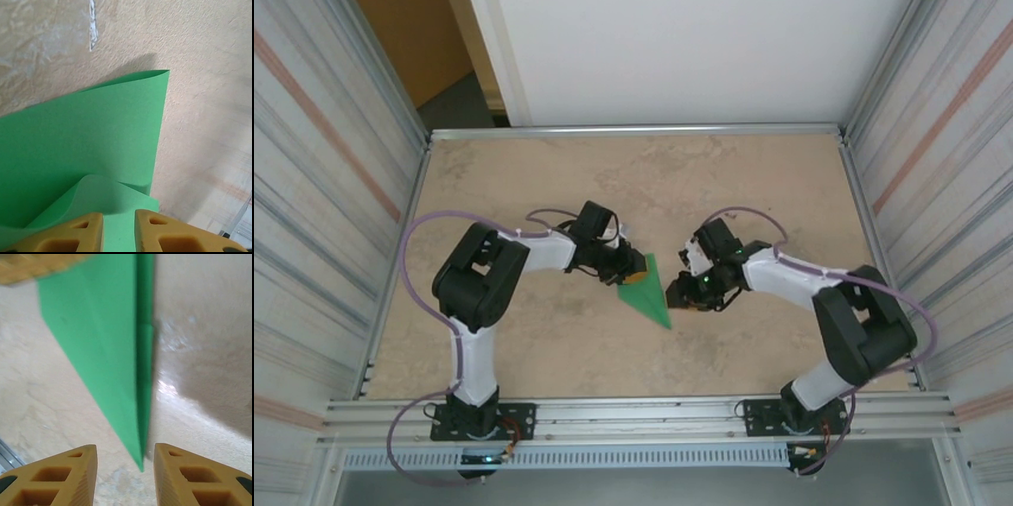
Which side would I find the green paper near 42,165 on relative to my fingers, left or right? left
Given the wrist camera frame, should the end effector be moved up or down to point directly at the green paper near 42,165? up
